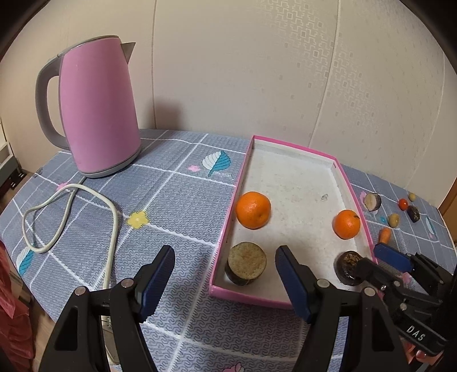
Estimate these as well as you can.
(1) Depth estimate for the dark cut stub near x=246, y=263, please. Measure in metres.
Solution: About 0.143 metres
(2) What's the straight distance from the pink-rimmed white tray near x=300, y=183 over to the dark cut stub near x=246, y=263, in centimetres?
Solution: About 19.0 centimetres
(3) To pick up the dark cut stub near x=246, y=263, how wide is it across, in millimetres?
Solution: About 35 millimetres
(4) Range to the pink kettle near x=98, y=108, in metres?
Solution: About 0.182 metres
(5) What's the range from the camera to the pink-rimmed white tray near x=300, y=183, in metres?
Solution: About 0.276 metres
